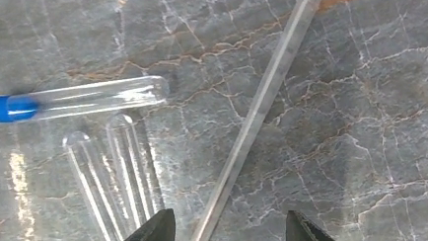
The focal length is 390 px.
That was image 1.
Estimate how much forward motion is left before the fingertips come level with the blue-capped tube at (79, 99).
2.3 inches
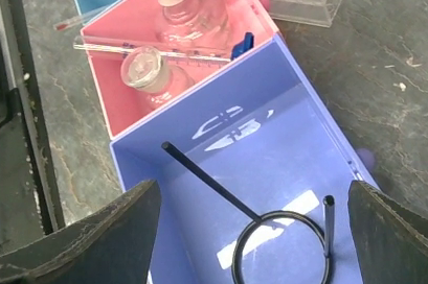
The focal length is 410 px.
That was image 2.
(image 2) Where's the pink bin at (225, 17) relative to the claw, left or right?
left
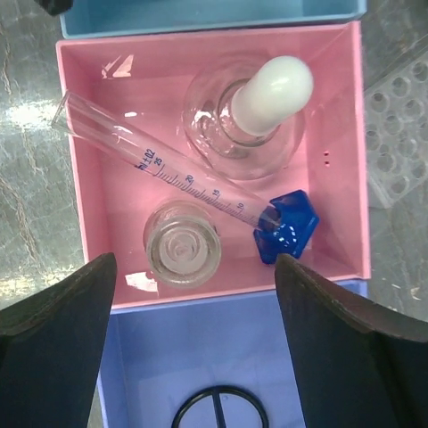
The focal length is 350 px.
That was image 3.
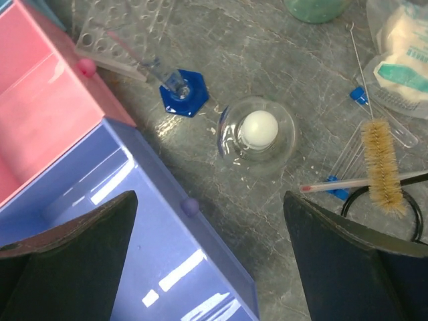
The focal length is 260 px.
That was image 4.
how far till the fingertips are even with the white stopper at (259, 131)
2.3 inches
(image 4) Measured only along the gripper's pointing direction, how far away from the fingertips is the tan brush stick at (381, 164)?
3.0 inches
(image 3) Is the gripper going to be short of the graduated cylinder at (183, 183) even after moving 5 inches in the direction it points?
no
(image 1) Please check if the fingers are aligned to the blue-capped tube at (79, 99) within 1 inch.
no
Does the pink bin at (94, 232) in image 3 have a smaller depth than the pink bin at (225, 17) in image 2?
yes
